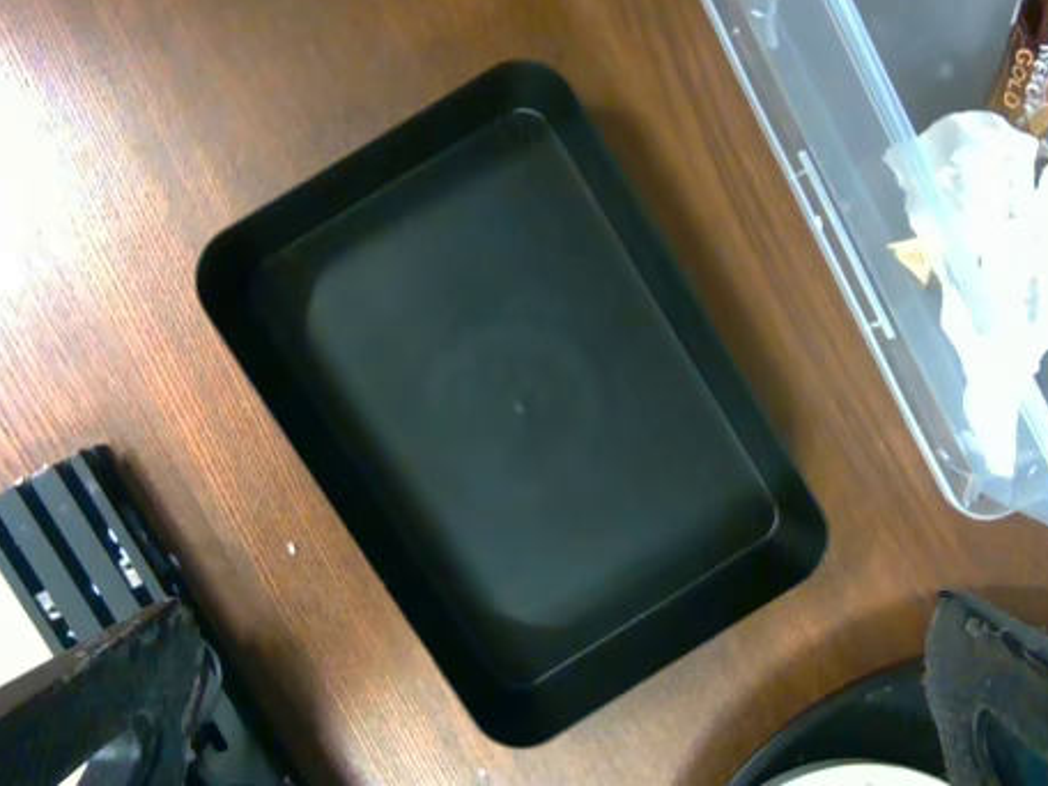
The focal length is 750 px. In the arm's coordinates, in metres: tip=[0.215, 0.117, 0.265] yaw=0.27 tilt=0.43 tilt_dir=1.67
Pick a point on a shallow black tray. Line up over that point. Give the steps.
Shallow black tray: at (520, 396)
Going straight down, the gripper lands at: (525, 424)
Error right in the image ≈ -0.002 m
Error up in the image ≈ 0.014 m
Image right, in the arm's axes = (cos(yaw), sin(yaw)) = (cos(0.27), sin(0.27)) = (0.964, 0.267)
Image up, in the arm's axes = (-sin(yaw), cos(yaw)) = (-0.267, 0.964)
Move = error right * image right + error up * image up = -0.002 * (0.964, 0.267) + 0.014 * (-0.267, 0.964) = (-0.006, 0.013) m
New position = tip + move = (0.215, 0.117) + (-0.006, 0.013) = (0.209, 0.130) m
Distance to move = sqrt((-0.006)^2 + 0.013^2) = 0.014 m
Lined up before the move (within 0.02 m)? 0.014 < 0.02, so yes
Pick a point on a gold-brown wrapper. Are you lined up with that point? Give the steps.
Gold-brown wrapper: at (1046, 44)
Going straight down, the gripper lands at: (525, 424)
Error right in the image ≈ 0.249 m
Error up in the image ≈ 0.185 m
Image right, in the arm's axes = (cos(yaw), sin(yaw)) = (cos(0.27), sin(0.27)) = (0.964, 0.267)
Image up, in the arm's axes = (-sin(yaw), cos(yaw)) = (-0.267, 0.964)
Move = error right * image right + error up * image up = 0.249 * (0.964, 0.267) + 0.185 * (-0.267, 0.964) = (0.191, 0.245) m
New position = tip + move = (0.215, 0.117) + (0.191, 0.245) = (0.406, 0.362) m
Distance to move = sqrt(0.191^2 + 0.245^2) = 0.311 m
Lined up (within 0.02 m)? 0.311 >= 0.02, so no
